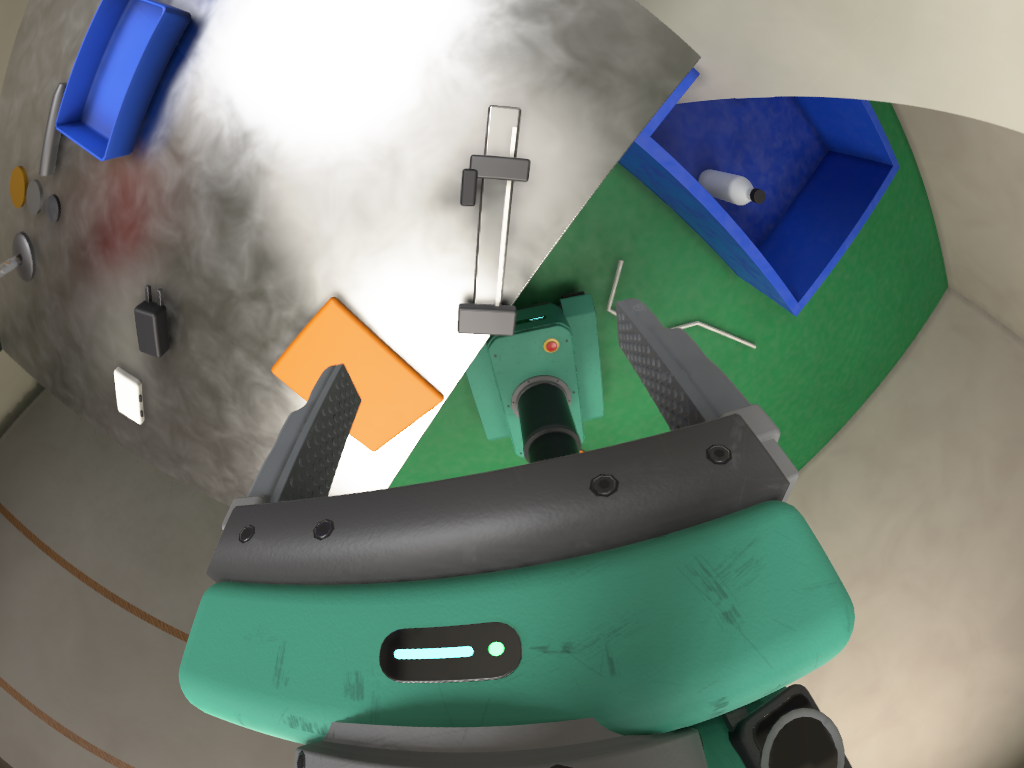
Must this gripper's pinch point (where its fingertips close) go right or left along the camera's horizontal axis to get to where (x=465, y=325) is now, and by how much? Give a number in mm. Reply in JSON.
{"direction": "left", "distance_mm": 35}

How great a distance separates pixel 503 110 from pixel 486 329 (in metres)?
0.218

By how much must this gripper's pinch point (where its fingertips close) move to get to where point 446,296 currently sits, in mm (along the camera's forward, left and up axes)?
(242, 56, 79)

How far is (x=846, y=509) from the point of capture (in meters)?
1.676

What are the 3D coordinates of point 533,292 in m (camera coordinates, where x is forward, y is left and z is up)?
(1.292, -0.073, 0.312)

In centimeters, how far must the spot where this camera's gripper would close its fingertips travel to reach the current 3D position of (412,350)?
29.4

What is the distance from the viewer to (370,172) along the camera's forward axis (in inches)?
12.30

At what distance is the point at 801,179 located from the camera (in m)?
1.017

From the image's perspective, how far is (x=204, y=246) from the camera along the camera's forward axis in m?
0.322

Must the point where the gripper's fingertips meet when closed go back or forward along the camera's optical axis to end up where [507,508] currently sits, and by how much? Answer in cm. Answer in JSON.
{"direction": "back", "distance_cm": 9.2}

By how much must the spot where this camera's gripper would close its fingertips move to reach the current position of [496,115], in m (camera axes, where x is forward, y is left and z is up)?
(0.136, 0.001, 0.227)

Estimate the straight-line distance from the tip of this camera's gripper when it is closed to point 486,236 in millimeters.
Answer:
240

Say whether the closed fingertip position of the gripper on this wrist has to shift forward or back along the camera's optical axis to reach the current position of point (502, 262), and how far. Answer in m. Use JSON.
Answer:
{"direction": "forward", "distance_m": 0.214}

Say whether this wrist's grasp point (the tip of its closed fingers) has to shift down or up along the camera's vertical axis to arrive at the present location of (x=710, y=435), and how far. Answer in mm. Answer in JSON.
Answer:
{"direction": "down", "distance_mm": 22}

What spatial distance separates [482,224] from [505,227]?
22 millimetres

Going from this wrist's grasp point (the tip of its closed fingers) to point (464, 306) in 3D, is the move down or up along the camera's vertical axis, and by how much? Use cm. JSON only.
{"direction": "up", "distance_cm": 6.6}

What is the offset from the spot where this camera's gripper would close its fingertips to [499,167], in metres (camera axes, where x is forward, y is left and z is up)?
(0.153, -0.002, 0.179)

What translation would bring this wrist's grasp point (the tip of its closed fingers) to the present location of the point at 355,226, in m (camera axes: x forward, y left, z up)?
(0.189, 0.143, 0.144)

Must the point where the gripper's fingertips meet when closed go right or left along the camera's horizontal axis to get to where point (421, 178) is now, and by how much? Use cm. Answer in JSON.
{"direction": "left", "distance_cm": 7.2}
